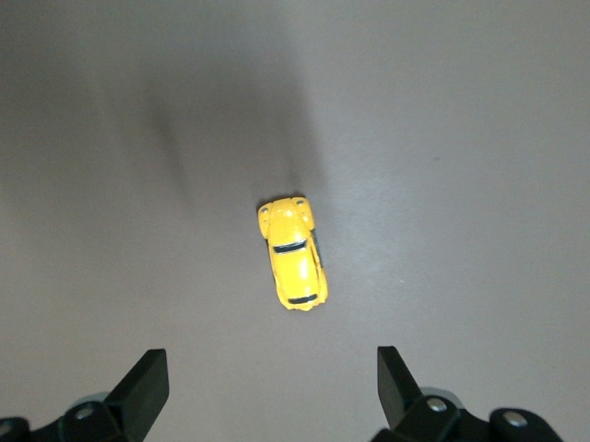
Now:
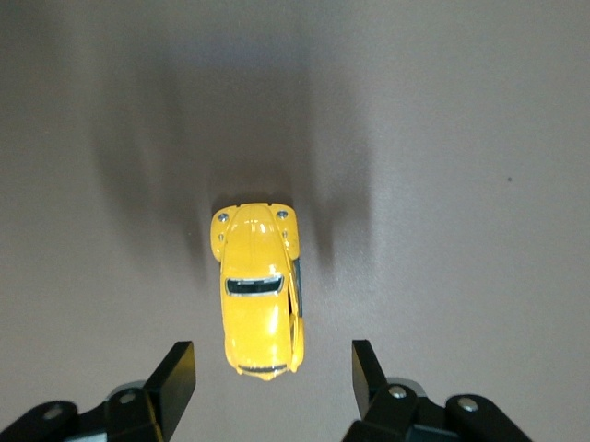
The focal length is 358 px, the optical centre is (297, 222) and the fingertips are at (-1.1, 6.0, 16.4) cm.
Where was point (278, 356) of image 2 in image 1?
[311, 291]
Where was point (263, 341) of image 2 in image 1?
[299, 281]
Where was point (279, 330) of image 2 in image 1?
[309, 271]
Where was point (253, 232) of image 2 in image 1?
[284, 216]
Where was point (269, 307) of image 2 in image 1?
[301, 258]
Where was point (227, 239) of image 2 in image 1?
[269, 222]
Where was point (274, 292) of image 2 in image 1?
[302, 248]
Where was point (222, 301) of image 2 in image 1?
[272, 259]
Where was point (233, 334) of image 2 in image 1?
[281, 279]
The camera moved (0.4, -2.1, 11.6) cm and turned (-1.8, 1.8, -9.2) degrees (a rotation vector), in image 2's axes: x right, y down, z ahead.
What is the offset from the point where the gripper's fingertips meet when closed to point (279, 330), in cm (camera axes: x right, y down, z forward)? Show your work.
Same point in image 1: (309, 271)
Lens distortion: small
With the camera's turn undone = (309, 271) rotated by (1.8, -1.8, 9.2) degrees = (291, 260)
Disparity in y = 260 - 330 = -70 px
Pixels from centre = 260 - 222 = 38 px
Depth = (focal length × move down - pixels from centre × move ahead) / disparity = (358 × (-2.1) - 38 × 11.6) / (-70) = (-751.8 - 440.8) / (-70) = -1192.6 / (-70) = 17.0 cm
Right of the camera = (x - centre x) × depth / focal length = (279 - 297) × 17.0 / 358 = -0.9 cm
Down from the camera = (y - centre y) × depth / focal length = (330 - 222) × 17.0 / 358 = 5.1 cm
From the fingertips = (right, down, depth) - fingertips = (-0.9, 5.1, 17.0) - (-1.1, 6.0, 16.4) = (0.2, -0.9, 0.6) cm
Would the fingertips close on that exact spot? maybe
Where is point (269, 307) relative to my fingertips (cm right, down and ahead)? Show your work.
Same point in image 1: (301, 258)
Lens distortion: small
With the camera's turn undone = (301, 258) rotated by (1.8, -1.8, 9.2) degrees = (285, 246)
Disparity in y = 246 - 307 = -61 px
Pixels from centre = 246 - 222 = 24 px
Depth = (focal length × move down - pixels from centre × move ahead) / disparity = (358 × (-2.1) - 24 × 11.6) / (-61) = (-751.8 - 278.4) / (-61) = -1030.2 / (-61) = 16.9 cm
Right of the camera = (x - centre x) × depth / focal length = (269 - 297) × 16.9 / 358 = -1.3 cm
Down from the camera = (y - centre y) × depth / focal length = (307 - 222) × 16.9 / 358 = 4.0 cm
From the fingertips = (right, down, depth) - fingertips = (-1.3, 4.0, 16.9) - (-1.1, 6.0, 16.4) = (-0.2, -2.0, 0.5) cm
Would the fingertips close on that exact spot? no
